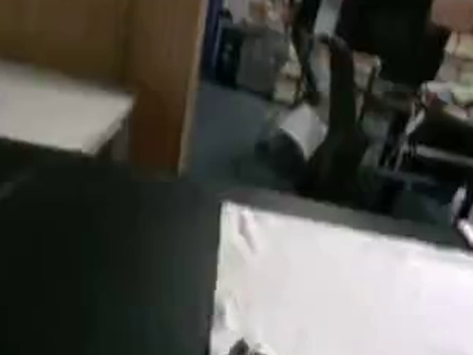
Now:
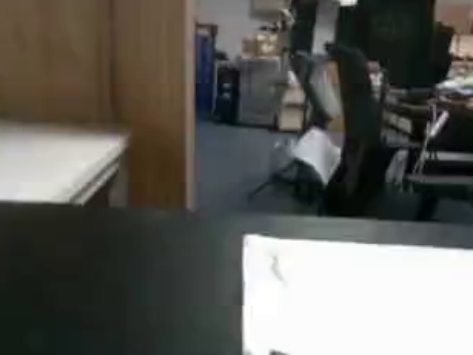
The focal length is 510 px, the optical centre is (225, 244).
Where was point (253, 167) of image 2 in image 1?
[243, 133]
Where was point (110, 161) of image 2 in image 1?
[118, 118]
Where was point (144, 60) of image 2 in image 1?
[158, 32]
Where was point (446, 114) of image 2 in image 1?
[422, 115]
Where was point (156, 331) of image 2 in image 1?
[157, 253]
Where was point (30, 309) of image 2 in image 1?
[73, 228]
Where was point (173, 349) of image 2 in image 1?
[167, 265]
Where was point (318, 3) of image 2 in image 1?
out of view
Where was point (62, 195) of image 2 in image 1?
[84, 145]
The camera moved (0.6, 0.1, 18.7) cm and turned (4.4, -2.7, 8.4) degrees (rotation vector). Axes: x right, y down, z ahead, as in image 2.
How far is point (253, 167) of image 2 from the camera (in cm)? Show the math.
Match in image 1: (243, 133)
Lens distortion: small
Without the rotation = (243, 133) rotated by (-4.4, 2.7, -8.4) degrees = (253, 170)
Disparity in y = 170 - 167 = 3 px, too small to triangulate
Depth ~ 426.8 cm
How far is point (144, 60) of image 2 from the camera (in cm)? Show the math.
Match in image 1: (158, 32)
Lens distortion: small
Without the rotation = (158, 32) rotated by (-4.4, 2.7, -8.4) degrees = (157, 87)
Disparity in y = 87 - 60 = 27 px
Pixels from centre = 87 - 244 = -157 px
Depth = (focal length * move down - pixels from centre * move ahead) / disparity = (510 * 0.1 - (-157) * 18.7) / 27 = (51 - (-2935.9)) / 27 = 2986.9 / 27 = 110.6 cm
